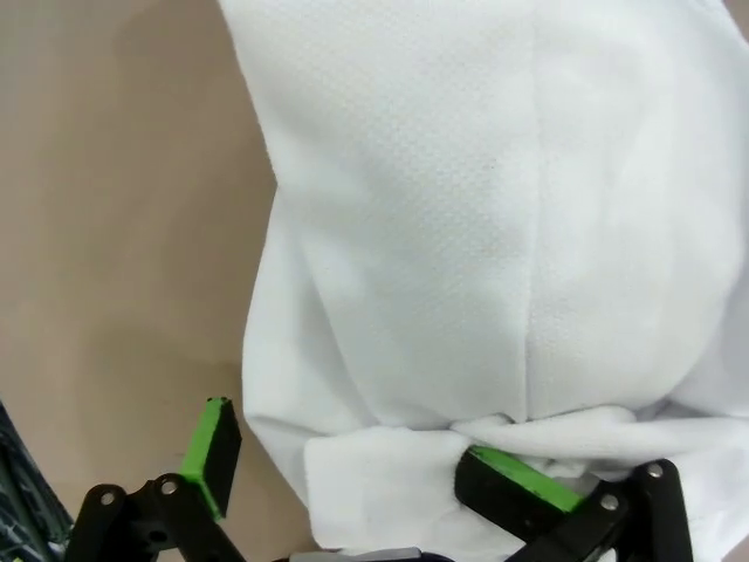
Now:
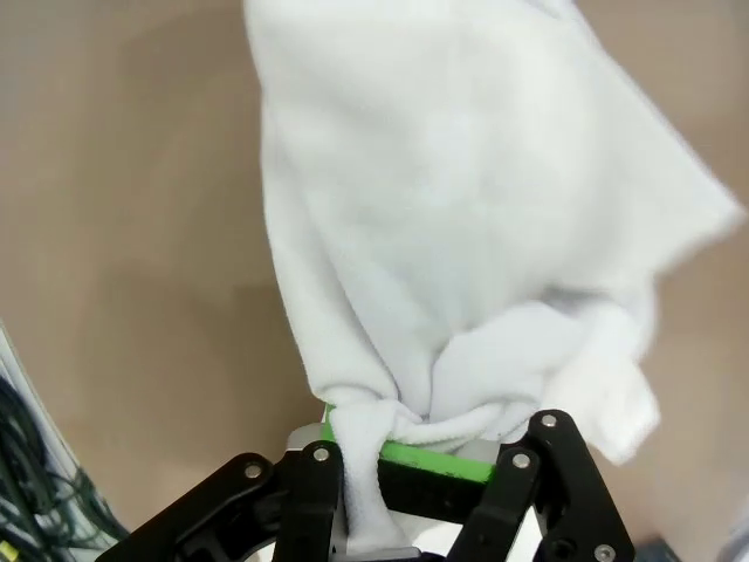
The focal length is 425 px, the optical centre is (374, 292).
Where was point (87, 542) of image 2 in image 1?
out of view
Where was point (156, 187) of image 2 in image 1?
[148, 232]
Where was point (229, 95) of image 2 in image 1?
[246, 103]
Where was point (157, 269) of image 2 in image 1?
[154, 339]
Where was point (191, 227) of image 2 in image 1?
[195, 289]
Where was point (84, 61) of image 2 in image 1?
[63, 61]
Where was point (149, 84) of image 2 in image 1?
[138, 89]
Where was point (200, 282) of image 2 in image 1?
[210, 361]
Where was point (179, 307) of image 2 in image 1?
[184, 388]
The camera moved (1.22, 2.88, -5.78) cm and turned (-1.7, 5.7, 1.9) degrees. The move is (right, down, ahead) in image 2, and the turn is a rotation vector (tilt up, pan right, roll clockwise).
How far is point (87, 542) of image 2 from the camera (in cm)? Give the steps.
Same point in image 1: out of view, so can't triangulate
Estimated depth ≈ 46.7 cm
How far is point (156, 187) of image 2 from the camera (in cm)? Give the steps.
Same point in image 1: (148, 232)
Lens distortion: too large to triangulate
Estimated depth ≈ 18.6 cm
